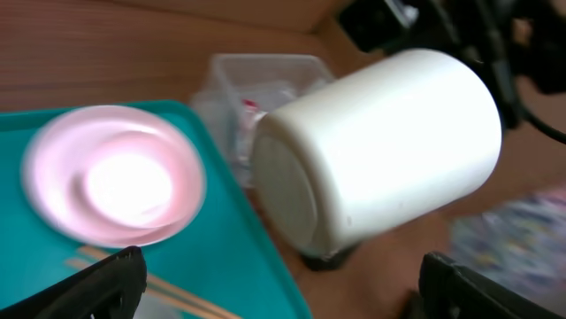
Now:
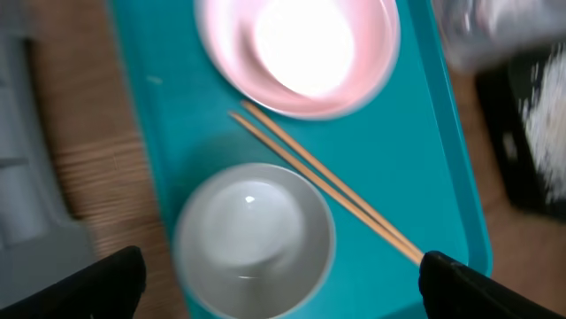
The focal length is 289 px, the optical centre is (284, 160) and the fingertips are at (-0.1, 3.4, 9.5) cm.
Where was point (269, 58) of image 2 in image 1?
[105, 205]
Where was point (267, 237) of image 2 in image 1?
out of view
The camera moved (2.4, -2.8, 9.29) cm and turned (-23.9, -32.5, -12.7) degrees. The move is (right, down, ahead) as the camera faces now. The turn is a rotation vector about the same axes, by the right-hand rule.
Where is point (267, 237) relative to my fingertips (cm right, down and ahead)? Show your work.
In image 1: out of view, so can't triangulate
Depth by eye ≈ 26.4 cm
Right of the camera = (x − centre x) × depth / focal length = (267 − 284) × 26.4 / 289 = -1.6 cm
Down from the camera = (y − centre y) × depth / focal length = (237 − 160) × 26.4 / 289 = 7.0 cm
Offset = (right, down, depth) − fingertips = (-1.6, 7.0, 26.4) − (-0.1, 3.4, 9.5) = (-1.5, 3.6, 16.9) cm
Between the fingers? no
